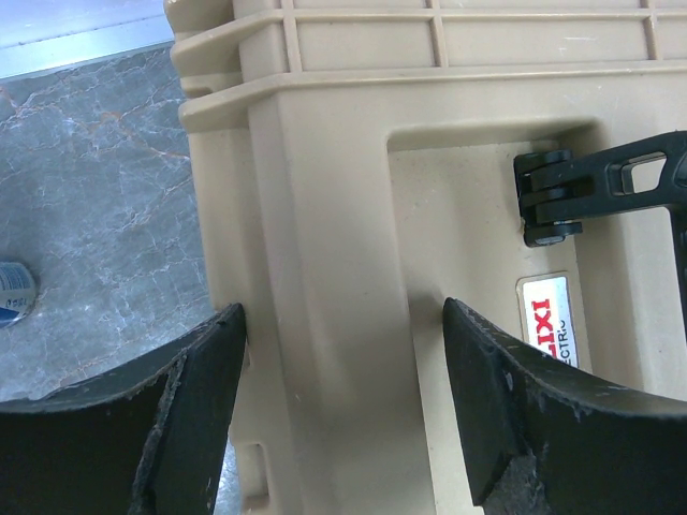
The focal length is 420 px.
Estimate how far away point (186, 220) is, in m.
0.319
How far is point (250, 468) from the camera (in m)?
0.159
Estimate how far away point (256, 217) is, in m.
0.157
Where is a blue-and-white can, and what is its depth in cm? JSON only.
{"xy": [17, 284], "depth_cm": 27.5}
